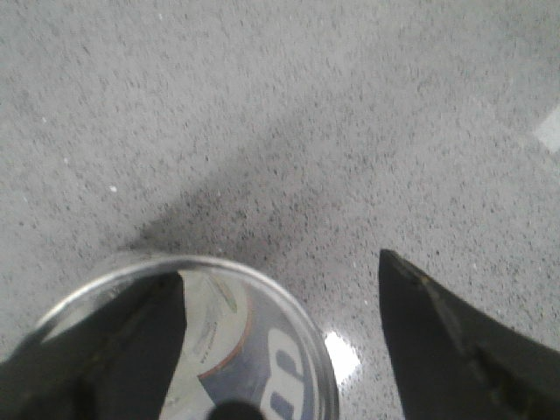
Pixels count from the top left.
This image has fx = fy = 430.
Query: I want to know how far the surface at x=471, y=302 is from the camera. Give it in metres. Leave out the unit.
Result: 0.313
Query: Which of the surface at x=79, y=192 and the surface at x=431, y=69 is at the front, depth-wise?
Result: surface at x=79, y=192
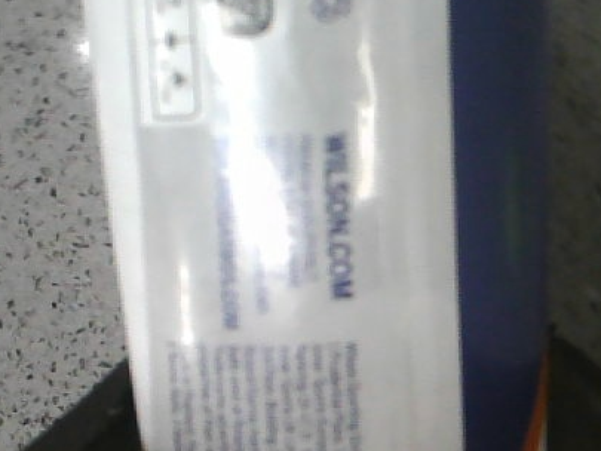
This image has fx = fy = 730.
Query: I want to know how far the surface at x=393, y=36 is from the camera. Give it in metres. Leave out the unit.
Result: 0.087
